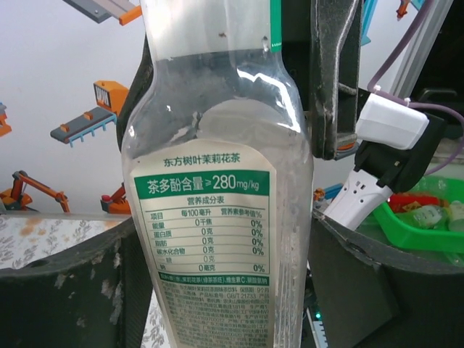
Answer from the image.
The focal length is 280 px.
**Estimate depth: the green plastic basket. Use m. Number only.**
0.720

